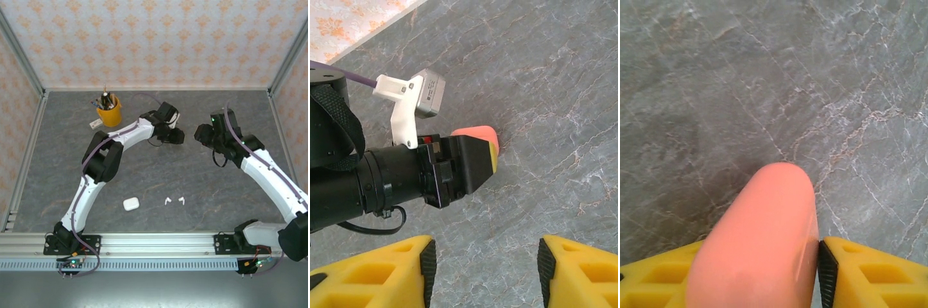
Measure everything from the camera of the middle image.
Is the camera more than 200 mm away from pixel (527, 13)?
Yes
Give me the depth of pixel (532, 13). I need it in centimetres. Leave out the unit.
33.0
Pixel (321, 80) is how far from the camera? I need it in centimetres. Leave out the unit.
16.6
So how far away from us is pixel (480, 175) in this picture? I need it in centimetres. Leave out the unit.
26.4
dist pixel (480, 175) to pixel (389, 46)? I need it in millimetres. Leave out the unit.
341
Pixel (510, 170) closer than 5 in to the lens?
No
